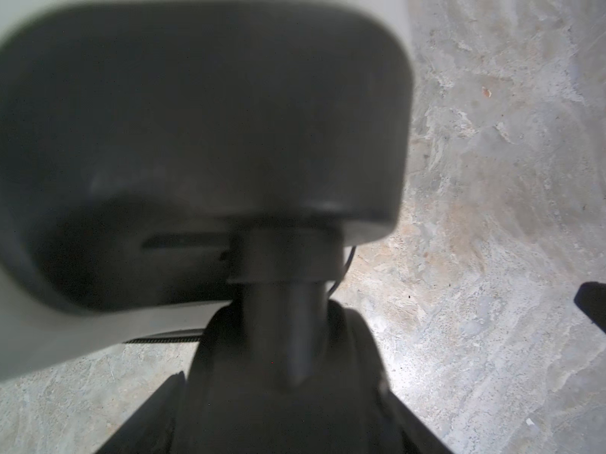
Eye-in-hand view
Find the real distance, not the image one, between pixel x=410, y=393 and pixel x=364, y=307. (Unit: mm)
approximately 88 millimeters

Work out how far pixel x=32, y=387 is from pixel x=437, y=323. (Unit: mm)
approximately 419 millimeters

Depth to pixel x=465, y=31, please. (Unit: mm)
approximately 296 millimeters

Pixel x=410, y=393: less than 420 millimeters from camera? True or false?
true

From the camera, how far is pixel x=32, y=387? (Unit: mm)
approximately 226 millimeters

